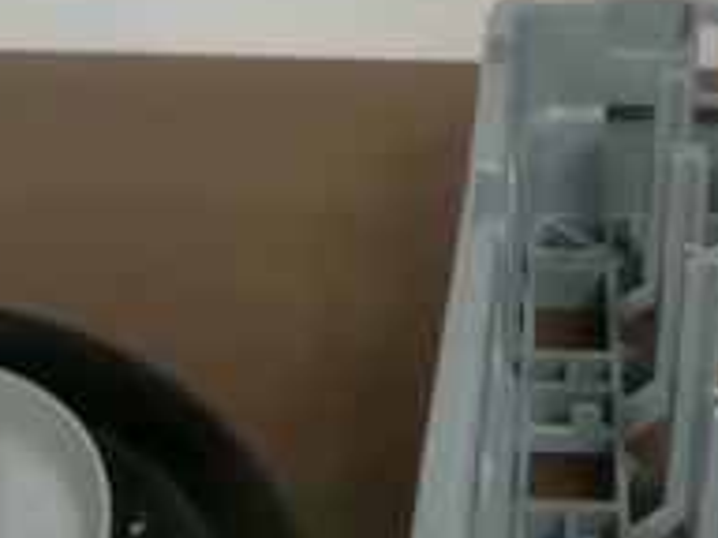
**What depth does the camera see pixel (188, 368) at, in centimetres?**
42.2 cm

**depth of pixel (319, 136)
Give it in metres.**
0.562 m

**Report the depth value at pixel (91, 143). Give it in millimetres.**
568 mm

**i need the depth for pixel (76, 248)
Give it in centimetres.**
49.2 cm

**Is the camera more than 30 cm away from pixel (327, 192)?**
yes

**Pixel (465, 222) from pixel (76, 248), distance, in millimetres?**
250 mm

